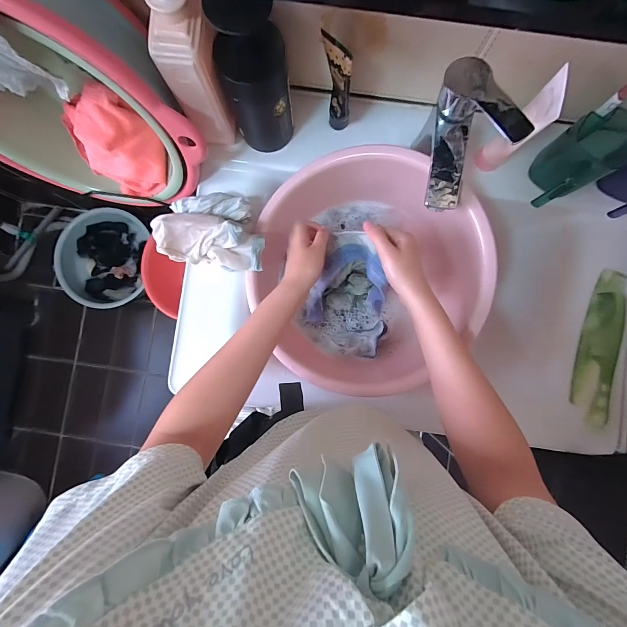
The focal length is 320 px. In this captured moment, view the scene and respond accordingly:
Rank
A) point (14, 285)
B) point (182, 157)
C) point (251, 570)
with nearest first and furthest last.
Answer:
point (251, 570)
point (182, 157)
point (14, 285)

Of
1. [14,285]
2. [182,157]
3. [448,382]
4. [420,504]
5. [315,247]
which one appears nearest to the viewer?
[420,504]

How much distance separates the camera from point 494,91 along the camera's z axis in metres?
0.348

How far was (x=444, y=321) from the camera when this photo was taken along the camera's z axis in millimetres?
369

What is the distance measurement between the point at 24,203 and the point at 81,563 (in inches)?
71.00

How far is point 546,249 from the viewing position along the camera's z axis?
1.847 ft

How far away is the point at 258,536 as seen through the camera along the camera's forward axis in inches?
7.47

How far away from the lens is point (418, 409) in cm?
42.8

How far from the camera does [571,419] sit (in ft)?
1.637

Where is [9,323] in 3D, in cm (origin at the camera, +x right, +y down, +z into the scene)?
(-124.8, 3.9, 132.2)

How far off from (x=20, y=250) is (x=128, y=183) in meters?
1.290

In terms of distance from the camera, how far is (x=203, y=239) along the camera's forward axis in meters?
0.454

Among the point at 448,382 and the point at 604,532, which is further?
the point at 604,532

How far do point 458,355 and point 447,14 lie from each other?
1.064 ft

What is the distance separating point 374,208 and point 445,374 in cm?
33.3

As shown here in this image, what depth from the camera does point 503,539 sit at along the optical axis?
0.753 feet

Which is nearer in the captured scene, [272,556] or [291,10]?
[272,556]

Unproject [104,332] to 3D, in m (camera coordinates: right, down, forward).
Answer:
(-0.913, 0.083, 1.402)

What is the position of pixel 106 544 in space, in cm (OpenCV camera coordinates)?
(-12.0, 13.4, 18.7)

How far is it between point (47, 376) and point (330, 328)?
1.546 m

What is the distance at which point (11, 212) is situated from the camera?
1394 mm

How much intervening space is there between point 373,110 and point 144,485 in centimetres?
58.2

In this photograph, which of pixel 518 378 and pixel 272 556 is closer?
pixel 272 556
